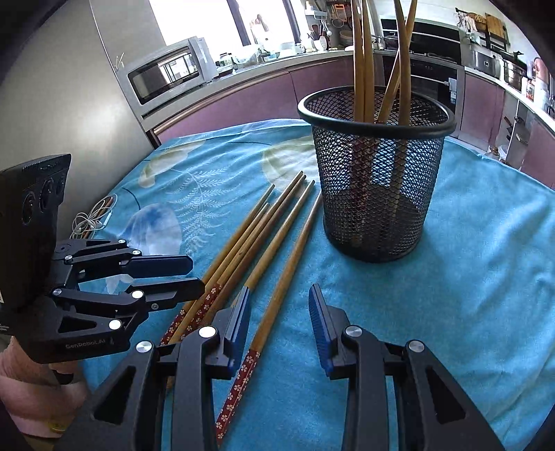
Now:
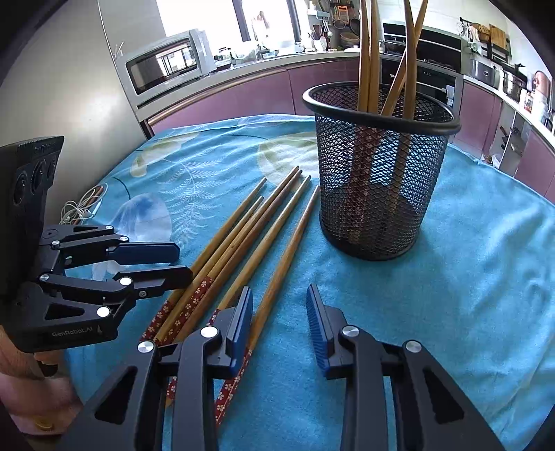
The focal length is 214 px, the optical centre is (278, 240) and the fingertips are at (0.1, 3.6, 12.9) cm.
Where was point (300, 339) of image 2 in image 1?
[305, 342]
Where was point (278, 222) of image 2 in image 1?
[283, 229]
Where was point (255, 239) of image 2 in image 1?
[261, 245]
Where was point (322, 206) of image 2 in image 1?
[325, 212]
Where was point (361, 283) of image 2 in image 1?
[364, 285]
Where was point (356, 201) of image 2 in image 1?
[356, 206]
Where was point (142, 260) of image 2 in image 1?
[155, 273]
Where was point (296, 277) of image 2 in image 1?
[301, 281]
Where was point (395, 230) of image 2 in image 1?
[395, 233]
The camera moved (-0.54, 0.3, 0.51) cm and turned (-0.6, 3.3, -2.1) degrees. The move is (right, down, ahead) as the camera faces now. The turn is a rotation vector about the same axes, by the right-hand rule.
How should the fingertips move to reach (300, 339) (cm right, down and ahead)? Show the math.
Match in image 1: (305, 342)
Lens distortion: small
Corrected for the turn = (305, 342) rotated by (0.6, -3.3, 2.1) degrees = (289, 339)
Parallax in x = 289 − 300 = -11 px
Pixels from centre = 289 − 278 = 11 px
Depth = (focal length × move right − pixels from centre × move ahead) / parallax = (214 × (-0.54) − 11 × 0.51) / (-11) = (-115.56 − 5.61) / (-11) = -121.17 / (-11) = 11.0 cm
Right of the camera ≈ 1.3 cm
Down from the camera ≈ 5.5 cm
Offset = (right, down, depth) − fingertips = (1.3, 5.5, 11.0) − (0.1, 3.6, 12.9) = (1.2, 1.9, -1.9) cm
Would the fingertips close on that exact spot? maybe
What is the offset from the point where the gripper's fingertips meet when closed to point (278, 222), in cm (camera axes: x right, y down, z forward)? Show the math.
Match in image 1: (283, 229)
Lens distortion: small
Corrected for the turn = (283, 229) rotated by (0.6, -3.3, 2.1) degrees = (271, 227)
Parallax in x = 271 − 278 = -7 px, too small to triangulate
Depth by eye ≈ 16.8 cm
Right of the camera = (x − centre x) × depth / focal length = (278 − 278) × 16.8 / 214 = 0.0 cm
Down from the camera = (y − centre y) × depth / focal length = (222 − 240) × 16.8 / 214 = -1.4 cm
Offset = (right, down, depth) − fingertips = (0.0, -1.4, 16.8) − (0.1, 3.6, 12.9) = (-0.1, -5.0, 3.9) cm
Would the fingertips close on that exact spot? no
